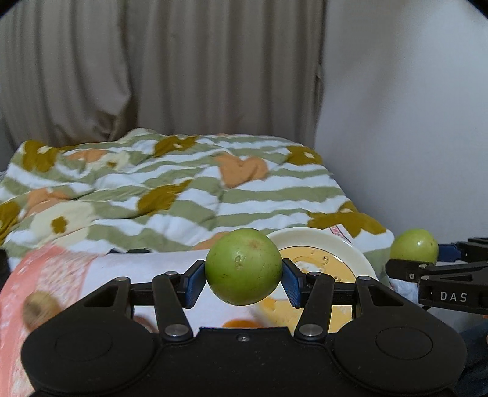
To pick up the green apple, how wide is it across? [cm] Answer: 4.8
